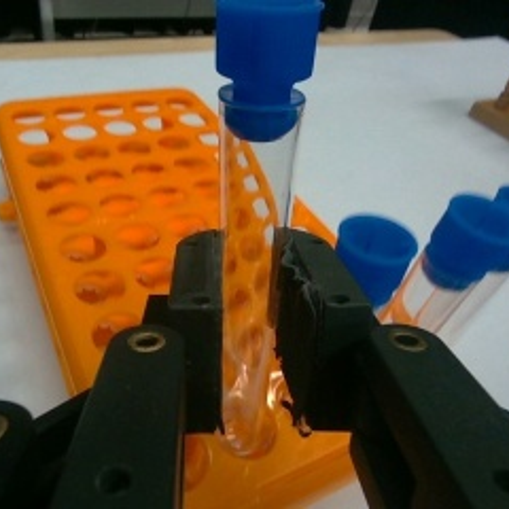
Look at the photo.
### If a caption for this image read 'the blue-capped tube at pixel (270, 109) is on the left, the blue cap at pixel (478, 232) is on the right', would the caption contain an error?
no

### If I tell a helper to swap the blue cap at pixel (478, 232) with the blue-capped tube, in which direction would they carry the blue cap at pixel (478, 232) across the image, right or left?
left

